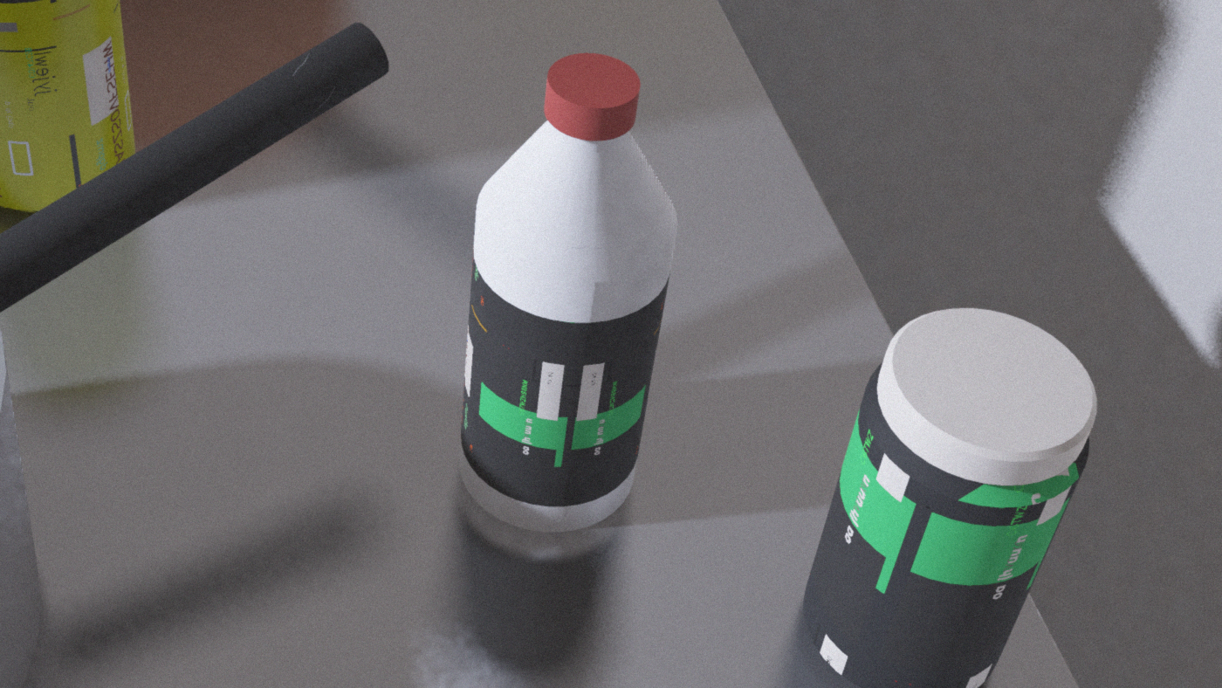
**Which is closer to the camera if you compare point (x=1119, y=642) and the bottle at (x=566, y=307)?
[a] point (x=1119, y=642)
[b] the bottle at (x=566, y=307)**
b

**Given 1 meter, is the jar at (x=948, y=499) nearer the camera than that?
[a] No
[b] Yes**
b

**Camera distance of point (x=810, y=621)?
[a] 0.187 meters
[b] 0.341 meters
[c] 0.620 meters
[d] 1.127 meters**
c

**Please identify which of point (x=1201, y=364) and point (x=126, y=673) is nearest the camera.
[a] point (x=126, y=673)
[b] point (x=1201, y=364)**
a

